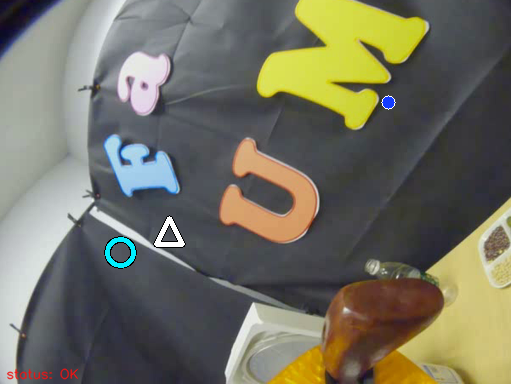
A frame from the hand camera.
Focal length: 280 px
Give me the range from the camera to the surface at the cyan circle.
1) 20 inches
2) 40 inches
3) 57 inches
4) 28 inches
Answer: 2)
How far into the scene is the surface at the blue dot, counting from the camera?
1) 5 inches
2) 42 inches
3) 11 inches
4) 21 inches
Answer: 4)
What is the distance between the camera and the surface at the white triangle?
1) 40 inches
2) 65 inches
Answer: 1)
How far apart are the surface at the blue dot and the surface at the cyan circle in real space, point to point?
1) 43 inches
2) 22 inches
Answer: 1)
